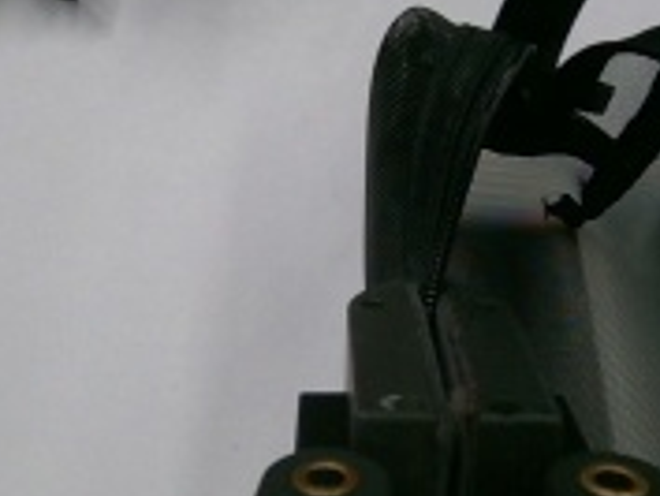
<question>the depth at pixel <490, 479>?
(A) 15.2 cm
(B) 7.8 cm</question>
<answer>B</answer>
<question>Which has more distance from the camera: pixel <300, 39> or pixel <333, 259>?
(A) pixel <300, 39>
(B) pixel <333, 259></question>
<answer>A</answer>
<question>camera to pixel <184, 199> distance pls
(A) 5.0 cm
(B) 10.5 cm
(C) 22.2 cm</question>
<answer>C</answer>
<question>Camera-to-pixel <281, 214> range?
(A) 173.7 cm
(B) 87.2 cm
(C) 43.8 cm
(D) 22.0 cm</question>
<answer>D</answer>
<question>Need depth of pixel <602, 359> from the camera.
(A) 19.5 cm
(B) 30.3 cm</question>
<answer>A</answer>
